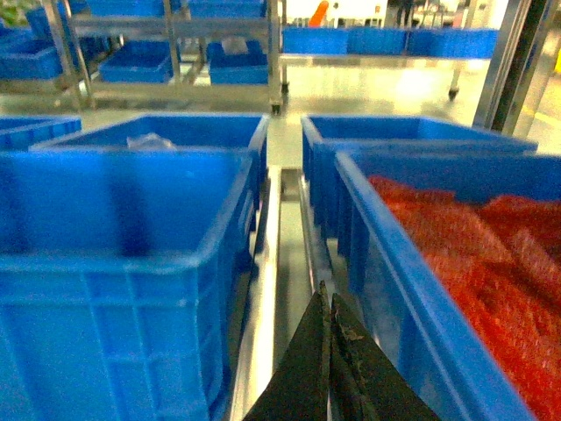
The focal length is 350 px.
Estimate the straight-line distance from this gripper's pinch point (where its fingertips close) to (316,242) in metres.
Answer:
0.505

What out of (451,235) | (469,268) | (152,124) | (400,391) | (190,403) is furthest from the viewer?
(152,124)

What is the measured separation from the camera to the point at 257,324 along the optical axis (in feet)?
1.352

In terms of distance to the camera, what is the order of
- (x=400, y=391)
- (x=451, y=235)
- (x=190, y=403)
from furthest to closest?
(x=451, y=235)
(x=190, y=403)
(x=400, y=391)

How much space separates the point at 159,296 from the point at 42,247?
47.1cm

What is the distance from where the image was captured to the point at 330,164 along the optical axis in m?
0.550

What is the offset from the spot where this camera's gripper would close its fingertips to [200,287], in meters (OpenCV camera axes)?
(-0.065, 0.022, 0.127)

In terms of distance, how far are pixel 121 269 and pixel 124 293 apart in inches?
0.75

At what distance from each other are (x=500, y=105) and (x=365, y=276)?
61.8 cm

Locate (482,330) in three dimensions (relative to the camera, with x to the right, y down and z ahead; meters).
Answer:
(0.139, 0.080, 0.248)

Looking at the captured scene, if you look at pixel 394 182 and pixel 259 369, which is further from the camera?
pixel 394 182

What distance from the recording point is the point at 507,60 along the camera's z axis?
72.7 cm

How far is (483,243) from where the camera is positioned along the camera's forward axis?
1.326 ft

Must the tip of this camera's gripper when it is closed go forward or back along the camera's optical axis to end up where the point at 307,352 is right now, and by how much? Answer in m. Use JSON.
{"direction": "back", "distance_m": 0.027}

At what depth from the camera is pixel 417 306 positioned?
19.1 centimetres

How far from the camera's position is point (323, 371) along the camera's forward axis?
0.230 feet

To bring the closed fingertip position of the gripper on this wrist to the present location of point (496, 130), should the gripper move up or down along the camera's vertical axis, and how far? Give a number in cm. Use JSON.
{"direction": "up", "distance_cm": 22.3}

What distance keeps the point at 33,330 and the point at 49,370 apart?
0.119 feet

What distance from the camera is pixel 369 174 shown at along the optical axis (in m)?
0.529

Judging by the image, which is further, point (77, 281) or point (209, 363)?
point (209, 363)

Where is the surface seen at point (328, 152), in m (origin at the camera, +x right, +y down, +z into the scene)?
(0.064, -0.102, 0.543)

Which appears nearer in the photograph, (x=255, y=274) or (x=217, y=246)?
(x=217, y=246)

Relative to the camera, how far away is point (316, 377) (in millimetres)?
68

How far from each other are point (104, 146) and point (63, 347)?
0.588 m

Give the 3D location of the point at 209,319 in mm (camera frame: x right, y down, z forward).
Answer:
(-57, 74, 256)

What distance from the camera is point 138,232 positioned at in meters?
0.559

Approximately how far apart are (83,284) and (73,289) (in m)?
0.011
